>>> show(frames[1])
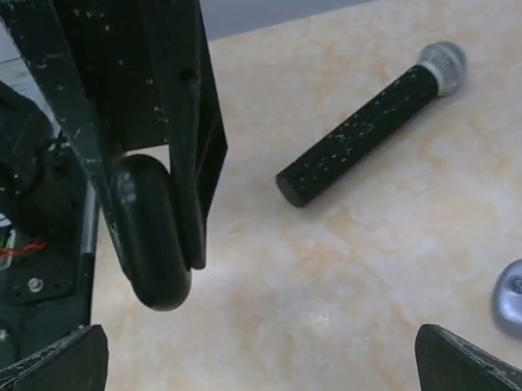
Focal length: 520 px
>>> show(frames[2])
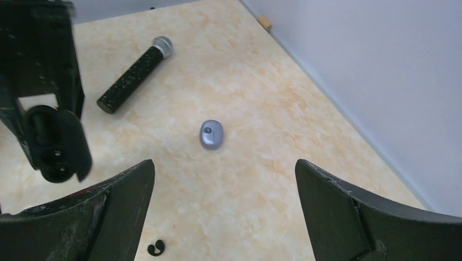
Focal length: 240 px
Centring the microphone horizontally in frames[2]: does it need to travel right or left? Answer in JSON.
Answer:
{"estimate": "right"}
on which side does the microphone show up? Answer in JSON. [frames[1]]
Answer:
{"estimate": "right"}
